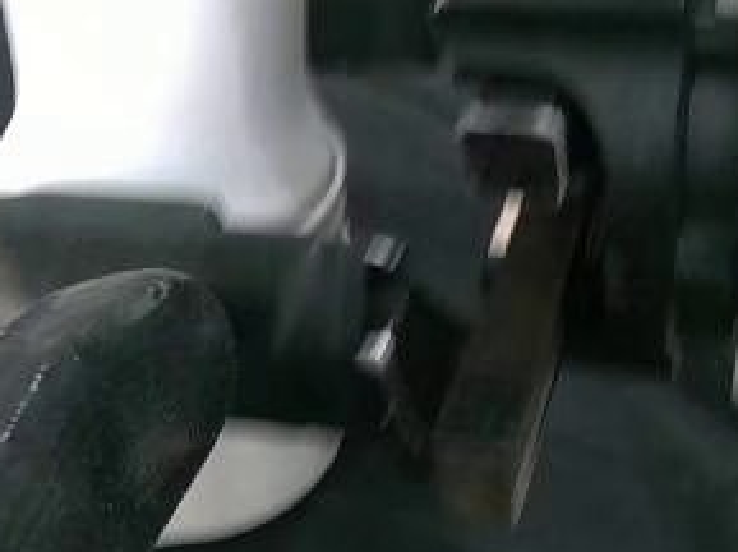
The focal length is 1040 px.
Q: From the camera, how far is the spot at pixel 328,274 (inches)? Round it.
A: 4 in
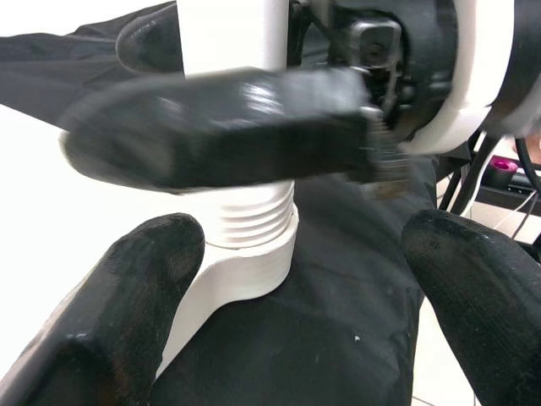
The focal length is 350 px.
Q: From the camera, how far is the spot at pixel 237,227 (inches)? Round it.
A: 6 in
